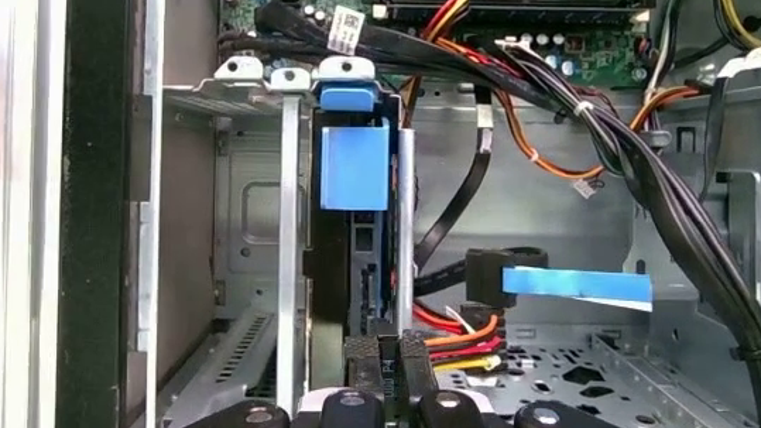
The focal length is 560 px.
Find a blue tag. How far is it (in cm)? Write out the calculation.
Pixel: (575, 284)
Opposite edges: (503, 275), (652, 294)
Size in pixels = √((652 - 503)² + (294 - 275)²) = 150 px
Physical size ≈ 3.5 cm
Distance from the camera = focal length × physical size / size in pixels = 560 × 3.5 / 150 = 13.1 cm
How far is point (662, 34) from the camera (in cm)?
31.1
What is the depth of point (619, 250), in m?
0.331
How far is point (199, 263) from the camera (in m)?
0.292
